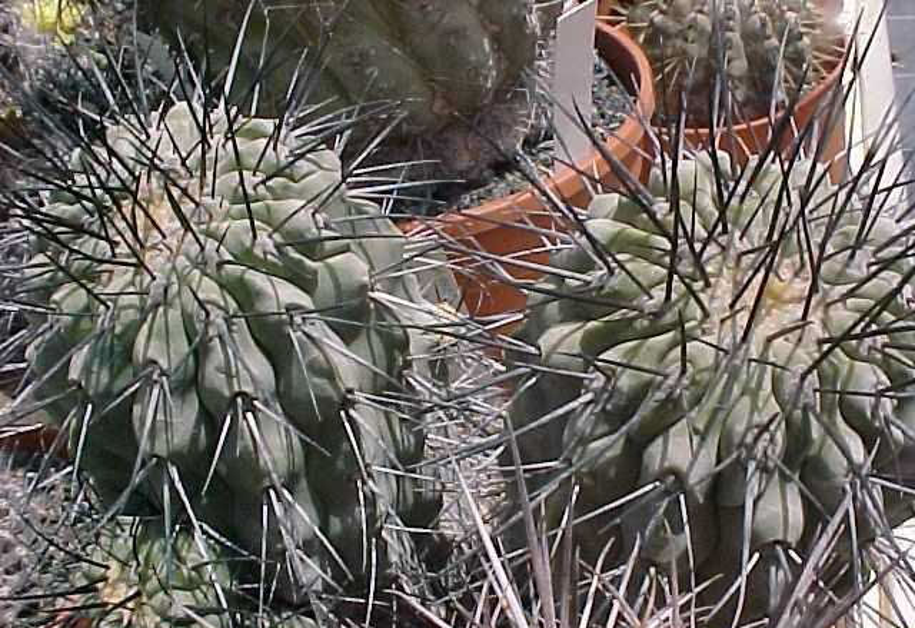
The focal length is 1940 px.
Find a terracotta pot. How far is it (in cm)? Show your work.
Position in the image: (531, 216)
Edge pixels: (462, 299), (648, 65)
Apparent size = √((648 - 462)² + (299 - 65)²) = 299 px
True size ≈ 12.0 cm
Distance from the camera = focal length · true size / apparent size = 1940 · 12.0 / 299 = 77.9 cm
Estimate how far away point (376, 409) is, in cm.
61.4
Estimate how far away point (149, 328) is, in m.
0.576
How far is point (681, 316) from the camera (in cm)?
54.4
